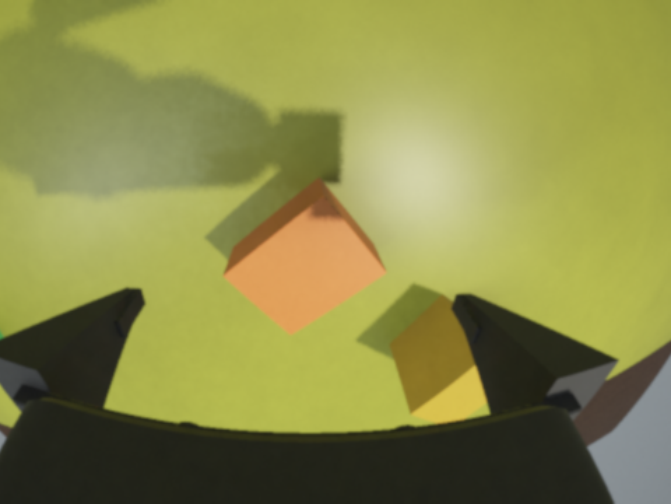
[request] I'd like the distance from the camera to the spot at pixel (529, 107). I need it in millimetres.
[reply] 151mm
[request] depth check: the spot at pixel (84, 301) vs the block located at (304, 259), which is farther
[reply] The spot at pixel (84, 301)
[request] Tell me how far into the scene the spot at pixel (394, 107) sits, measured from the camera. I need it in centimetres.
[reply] 14.7cm
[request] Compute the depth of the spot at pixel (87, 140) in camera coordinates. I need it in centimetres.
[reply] 13.1cm
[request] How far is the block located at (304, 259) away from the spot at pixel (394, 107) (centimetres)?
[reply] 8.8cm
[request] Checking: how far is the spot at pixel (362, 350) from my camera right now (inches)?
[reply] 8.8in
